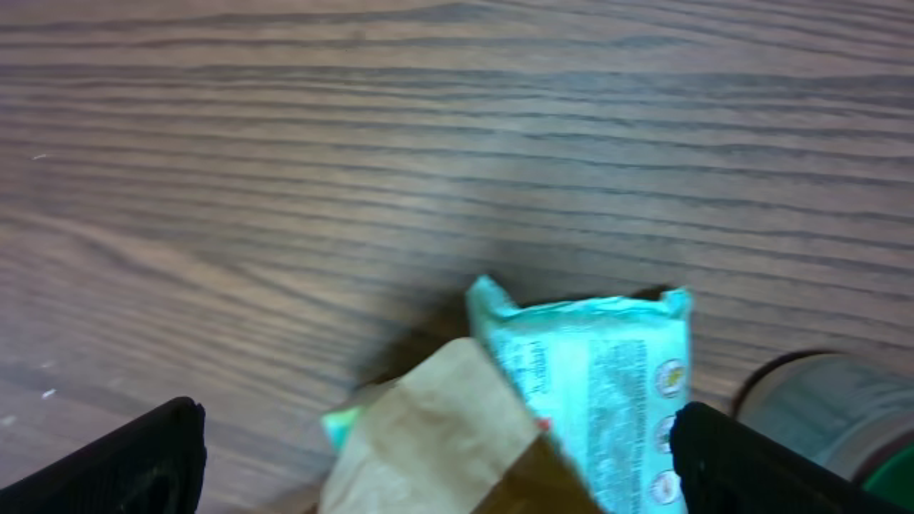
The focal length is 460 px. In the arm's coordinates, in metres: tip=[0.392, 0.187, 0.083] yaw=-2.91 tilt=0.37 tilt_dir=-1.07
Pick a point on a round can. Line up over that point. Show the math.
Round can: at (827, 407)
Where the gripper would land: (471, 350)
Offset right in the image: about 0.106 m
Offset up in the image: about -0.013 m
Image right, in the arm's axes = (cos(yaw), sin(yaw)) = (cos(-2.91), sin(-2.91)) = (-0.973, -0.230)
Image up, in the arm's axes = (-sin(yaw), cos(yaw)) = (0.230, -0.973)
Move = offset right * image right + offset up * image up = 0.106 * (-0.973, -0.230) + (-0.013) * (0.230, -0.973) = (-0.106, -0.012) m
Goal = tip + move = (0.392, 0.187) + (-0.106, -0.012) = (0.286, 0.175) m
Distance to move = sqrt((-0.106)^2 + (-0.012)^2) = 0.107 m
Lined up before the move (within 0.02 m)? 0.107 >= 0.02, so no
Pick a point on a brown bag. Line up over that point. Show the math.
Brown bag: at (427, 443)
Where the gripper would land: (471, 350)
Offset right in the image: about -0.012 m
Offset up in the image: about -0.027 m
Image right, in the arm's axes = (cos(yaw), sin(yaw)) = (cos(-2.91), sin(-2.91)) = (-0.973, -0.230)
Image up, in the arm's axes = (-sin(yaw), cos(yaw)) = (0.230, -0.973)
Move = offset right * image right + offset up * image up = -0.012 * (-0.973, -0.230) + (-0.027) * (0.230, -0.973) = (0.005, 0.029) m
Goal = tip + move = (0.392, 0.187) + (0.005, 0.029) = (0.397, 0.216) m
Distance to move = sqrt(0.005^2 + 0.029^2) = 0.029 m
Lined up before the move (within 0.02 m)? 0.029 >= 0.02, so no
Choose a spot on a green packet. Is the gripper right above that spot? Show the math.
Green packet: at (589, 374)
Where the gripper would land: (471, 350)
Offset right in the image: about 0.038 m
Offset up in the image: about -0.008 m
Image right, in the arm's axes = (cos(yaw), sin(yaw)) = (cos(-2.91), sin(-2.91)) = (-0.973, -0.230)
Image up, in the arm's axes = (-sin(yaw), cos(yaw)) = (0.230, -0.973)
Move = offset right * image right + offset up * image up = 0.038 * (-0.973, -0.230) + (-0.008) * (0.230, -0.973) = (-0.039, -0.001) m
Goal = tip + move = (0.392, 0.187) + (-0.039, -0.001) = (0.353, 0.186) m
Distance to move = sqrt((-0.039)^2 + (-0.001)^2) = 0.039 m
Lined up (within 0.02 m)? 0.039 >= 0.02, so no
